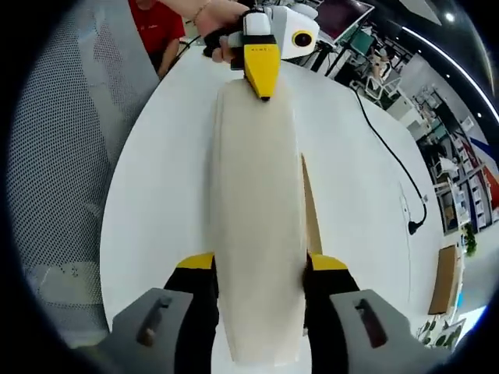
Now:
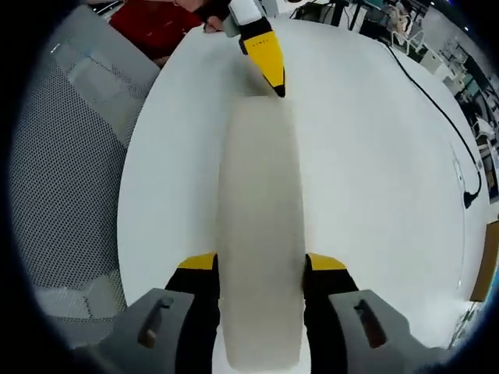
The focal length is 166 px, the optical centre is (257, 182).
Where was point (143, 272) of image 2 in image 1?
[127, 265]
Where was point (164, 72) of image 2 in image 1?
[161, 85]
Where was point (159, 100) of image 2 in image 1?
[155, 113]
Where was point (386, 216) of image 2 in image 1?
[329, 235]
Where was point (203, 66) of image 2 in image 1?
[198, 92]
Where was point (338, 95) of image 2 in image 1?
[302, 139]
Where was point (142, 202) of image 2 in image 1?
[132, 202]
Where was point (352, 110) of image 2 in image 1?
[310, 152]
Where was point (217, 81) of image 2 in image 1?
[207, 110]
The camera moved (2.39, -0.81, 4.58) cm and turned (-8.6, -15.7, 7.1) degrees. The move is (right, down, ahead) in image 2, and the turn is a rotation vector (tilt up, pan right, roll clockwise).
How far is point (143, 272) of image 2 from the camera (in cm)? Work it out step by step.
In image 1: (127, 265)
Lens distortion: too large to triangulate
Depth ≈ 11.9 cm
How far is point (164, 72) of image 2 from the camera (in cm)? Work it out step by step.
In image 1: (161, 85)
Lens distortion: too large to triangulate
Depth ≈ 20.7 cm
